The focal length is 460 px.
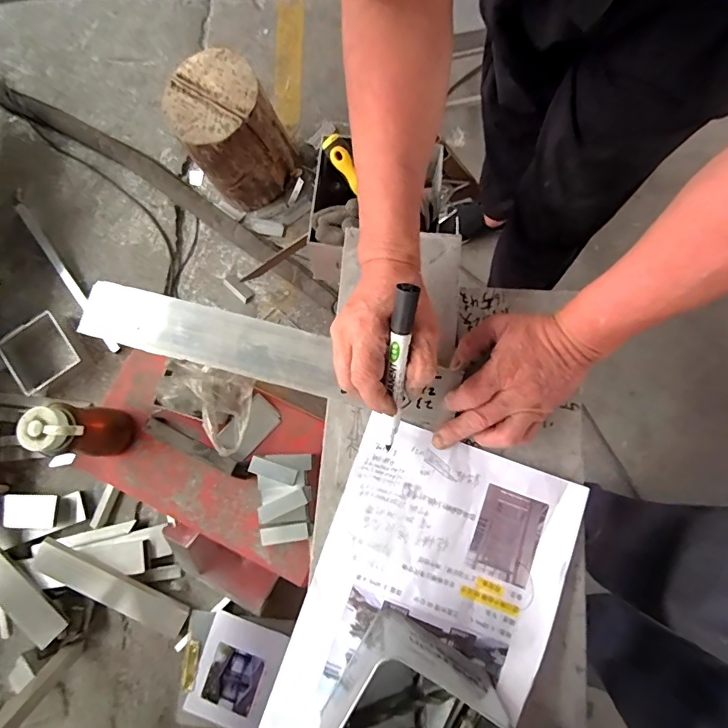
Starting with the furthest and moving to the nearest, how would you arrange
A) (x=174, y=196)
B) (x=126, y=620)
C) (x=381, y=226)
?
(x=174, y=196) > (x=126, y=620) > (x=381, y=226)

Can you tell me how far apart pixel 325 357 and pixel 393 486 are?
0.454ft

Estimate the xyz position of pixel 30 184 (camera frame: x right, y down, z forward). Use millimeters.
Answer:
(-870, -468, 1211)

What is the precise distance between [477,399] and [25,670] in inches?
46.52

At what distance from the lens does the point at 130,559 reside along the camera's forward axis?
1.044m

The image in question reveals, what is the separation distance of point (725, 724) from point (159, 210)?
4.636ft

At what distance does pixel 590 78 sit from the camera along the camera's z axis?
56.4 centimetres

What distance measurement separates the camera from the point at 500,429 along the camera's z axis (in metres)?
0.409

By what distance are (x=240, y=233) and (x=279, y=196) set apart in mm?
150

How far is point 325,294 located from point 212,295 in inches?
11.53

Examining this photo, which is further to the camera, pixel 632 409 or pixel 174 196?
pixel 174 196

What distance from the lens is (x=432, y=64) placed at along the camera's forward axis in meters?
0.353

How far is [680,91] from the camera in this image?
0.476 metres

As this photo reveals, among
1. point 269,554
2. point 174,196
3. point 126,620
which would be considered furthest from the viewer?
point 174,196

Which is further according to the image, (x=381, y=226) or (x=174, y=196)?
(x=174, y=196)

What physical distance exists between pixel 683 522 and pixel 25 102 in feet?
5.725

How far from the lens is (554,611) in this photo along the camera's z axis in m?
0.401

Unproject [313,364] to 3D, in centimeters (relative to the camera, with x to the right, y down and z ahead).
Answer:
(-4.9, 0.0, 45.4)

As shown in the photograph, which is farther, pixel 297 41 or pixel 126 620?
pixel 297 41

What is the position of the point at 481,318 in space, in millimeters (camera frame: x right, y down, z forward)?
(118, -46, 464)

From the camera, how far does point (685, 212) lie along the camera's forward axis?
0.297 m

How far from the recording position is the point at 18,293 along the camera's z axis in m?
1.177

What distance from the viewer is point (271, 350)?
45.9 centimetres
